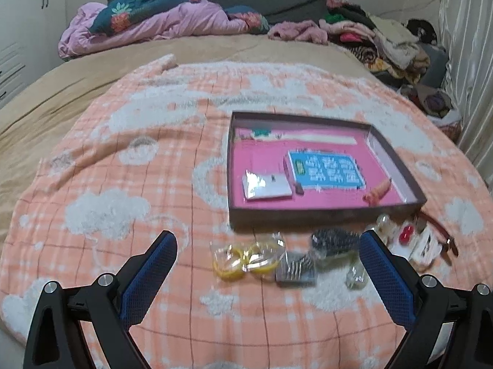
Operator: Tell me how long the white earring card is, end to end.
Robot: I'd put the white earring card at 65 millimetres.
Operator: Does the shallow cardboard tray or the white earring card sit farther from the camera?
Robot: It would be the white earring card.
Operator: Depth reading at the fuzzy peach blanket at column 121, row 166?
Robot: Close to 314 millimetres.
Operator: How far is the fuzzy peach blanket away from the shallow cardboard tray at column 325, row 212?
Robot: About 318 millimetres apart.
